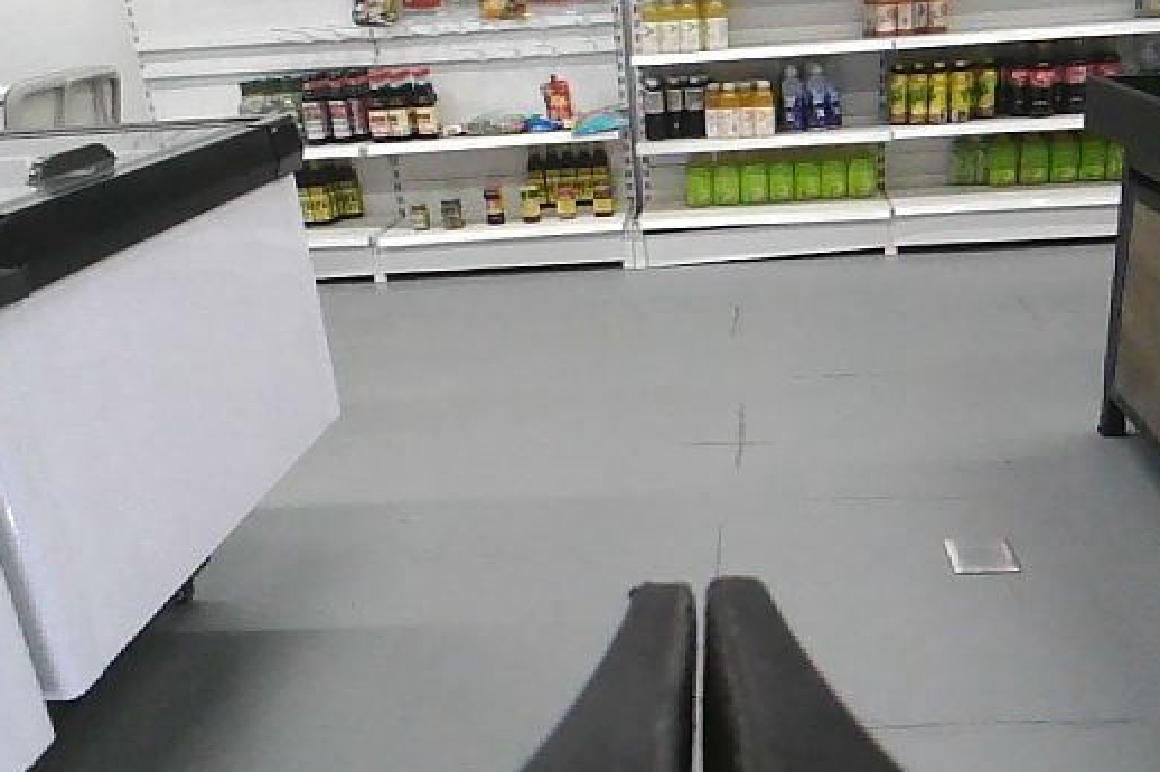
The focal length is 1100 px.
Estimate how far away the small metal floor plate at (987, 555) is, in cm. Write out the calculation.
Physical size ≈ 11.5 cm
Opposite edges: (949, 558), (1014, 554)
Size in the image = √((1014 - 949)² + (558 - 554)²) = 65 px
Depth = focal length · physical size / size in the image = 1100 · 11.5 / 65 = 194.6 cm
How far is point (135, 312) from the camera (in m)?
1.326
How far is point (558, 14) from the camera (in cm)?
405.0
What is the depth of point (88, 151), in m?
1.415
